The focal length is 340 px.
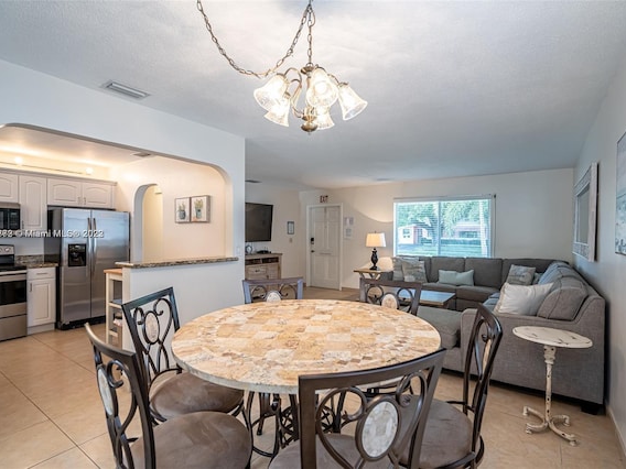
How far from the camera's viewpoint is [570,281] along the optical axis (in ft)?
9.40

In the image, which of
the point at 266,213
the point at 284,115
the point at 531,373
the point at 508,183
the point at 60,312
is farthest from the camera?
the point at 266,213

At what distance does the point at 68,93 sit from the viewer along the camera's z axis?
7.61ft

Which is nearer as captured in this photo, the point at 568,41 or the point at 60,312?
the point at 568,41

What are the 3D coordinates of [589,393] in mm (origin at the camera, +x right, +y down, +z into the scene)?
(1965, 1132, 2377)

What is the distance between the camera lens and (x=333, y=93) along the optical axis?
1.56 metres

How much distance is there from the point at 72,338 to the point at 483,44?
4.94 metres

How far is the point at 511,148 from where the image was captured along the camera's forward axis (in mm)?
3991

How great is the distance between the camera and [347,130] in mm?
3339

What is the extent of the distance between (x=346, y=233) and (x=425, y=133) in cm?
418

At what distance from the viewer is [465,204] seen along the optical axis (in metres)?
6.10

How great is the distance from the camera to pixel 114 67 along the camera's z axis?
6.92 feet

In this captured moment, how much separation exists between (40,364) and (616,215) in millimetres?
4795

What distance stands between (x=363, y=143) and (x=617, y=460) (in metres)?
3.21

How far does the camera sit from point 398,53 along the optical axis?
190 cm

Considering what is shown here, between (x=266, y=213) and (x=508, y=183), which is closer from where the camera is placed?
(x=508, y=183)

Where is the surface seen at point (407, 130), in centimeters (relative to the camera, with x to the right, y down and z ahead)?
(93, -103, 331)

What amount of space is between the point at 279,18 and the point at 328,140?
7.00 ft

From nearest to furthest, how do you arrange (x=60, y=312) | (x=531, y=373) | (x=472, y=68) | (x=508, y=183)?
(x=472, y=68), (x=531, y=373), (x=60, y=312), (x=508, y=183)

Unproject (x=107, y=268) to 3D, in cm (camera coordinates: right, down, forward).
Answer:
(-288, 47, 474)

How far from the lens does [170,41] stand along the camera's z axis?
5.92 ft

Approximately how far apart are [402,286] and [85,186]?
4803 mm

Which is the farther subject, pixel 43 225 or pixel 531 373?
pixel 43 225
